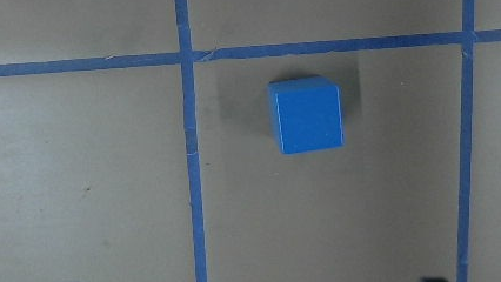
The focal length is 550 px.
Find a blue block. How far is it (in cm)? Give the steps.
Pixel: (306, 111)
Edges: (302, 79), (312, 150)
Size in the image = sqrt((312 - 302)^2 + (150 - 79)^2) = 72 px
Actual size ≈ 5.7 cm
Depth = focal length * actual size / size in the image = 550 * 5.7 / 72 = 43.5 cm
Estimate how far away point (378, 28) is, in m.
0.453
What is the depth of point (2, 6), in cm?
44.5
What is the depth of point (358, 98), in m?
0.463
